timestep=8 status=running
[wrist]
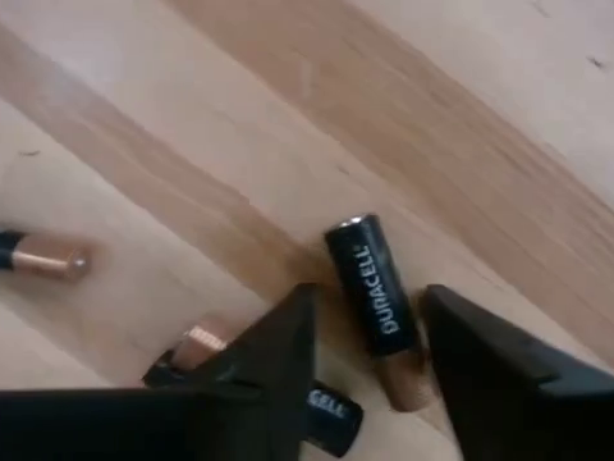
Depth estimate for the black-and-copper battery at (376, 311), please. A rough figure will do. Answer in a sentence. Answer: The camera depth at the black-and-copper battery at (376, 311) is 4 inches.
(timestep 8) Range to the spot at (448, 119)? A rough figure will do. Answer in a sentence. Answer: Measured from the camera, the spot at (448, 119) is 4 inches away.
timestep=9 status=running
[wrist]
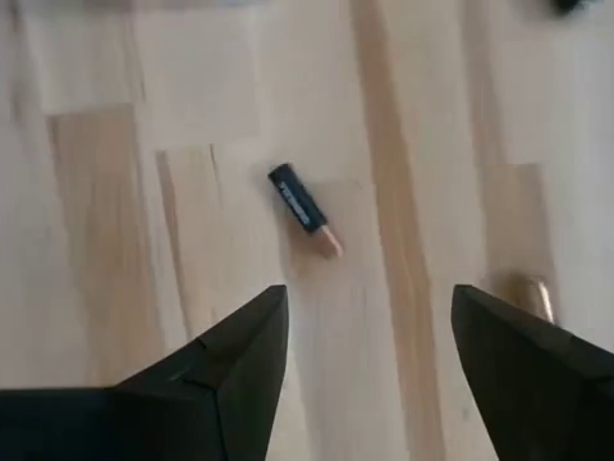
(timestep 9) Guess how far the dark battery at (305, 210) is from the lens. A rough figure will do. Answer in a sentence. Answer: The distance from the camera to the dark battery at (305, 210) is 7 inches.
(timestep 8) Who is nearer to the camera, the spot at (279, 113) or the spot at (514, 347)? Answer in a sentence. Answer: Of the spot at (279, 113) and the spot at (514, 347), nearest the camera position is the spot at (514, 347).
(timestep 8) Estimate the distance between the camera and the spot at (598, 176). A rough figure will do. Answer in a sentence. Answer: The camera's distance to the spot at (598, 176) comes out to 4 inches.
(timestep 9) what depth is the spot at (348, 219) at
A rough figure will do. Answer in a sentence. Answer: Along the camera's viewing axis, the spot at (348, 219) is 7 inches out.
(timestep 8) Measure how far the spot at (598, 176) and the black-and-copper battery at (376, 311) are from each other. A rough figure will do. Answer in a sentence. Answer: The spot at (598, 176) and the black-and-copper battery at (376, 311) sit about 3 inches from each other.
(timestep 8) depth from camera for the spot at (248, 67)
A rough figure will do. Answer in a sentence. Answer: The spot at (248, 67) appears at a camera distance of 4 inches.
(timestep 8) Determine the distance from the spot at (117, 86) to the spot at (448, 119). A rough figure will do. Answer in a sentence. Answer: From the spot at (117, 86) to the spot at (448, 119) it is 3 inches.
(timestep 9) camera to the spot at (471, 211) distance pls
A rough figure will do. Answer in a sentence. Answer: The distance between the lens and the spot at (471, 211) is 7 inches.
